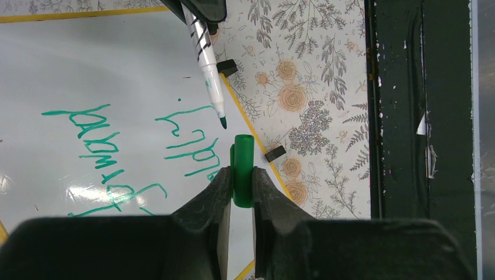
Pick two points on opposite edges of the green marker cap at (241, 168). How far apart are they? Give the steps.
Actual size ≈ 4.0 cm
Endpoints: (241, 207), (242, 134)
Size in the image = √((242 − 241)² + (207 − 134)²) = 73 px
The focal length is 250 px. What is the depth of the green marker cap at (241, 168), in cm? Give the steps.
Depth = focal length × actual size ÷ size in the image = 250 × 4.0 ÷ 73 = 13.7 cm
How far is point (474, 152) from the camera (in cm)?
34.9
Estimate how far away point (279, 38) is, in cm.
37.3
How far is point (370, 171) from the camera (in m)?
0.373
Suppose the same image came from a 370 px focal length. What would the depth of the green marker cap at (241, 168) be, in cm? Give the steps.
Depth = focal length × actual size ÷ size in the image = 370 × 4.0 ÷ 73 = 20.3 cm
